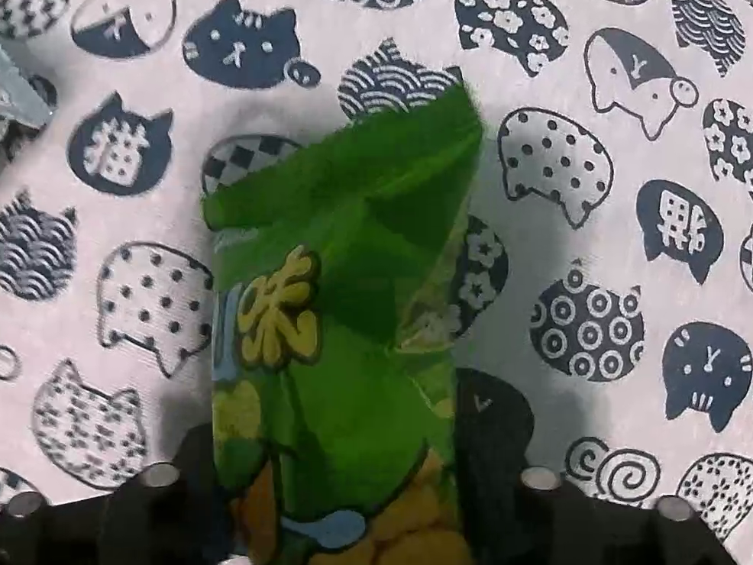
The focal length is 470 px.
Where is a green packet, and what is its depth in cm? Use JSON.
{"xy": [338, 243], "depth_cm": 8.2}
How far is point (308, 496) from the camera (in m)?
0.077
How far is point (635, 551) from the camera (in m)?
0.062
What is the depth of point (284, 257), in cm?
8.7
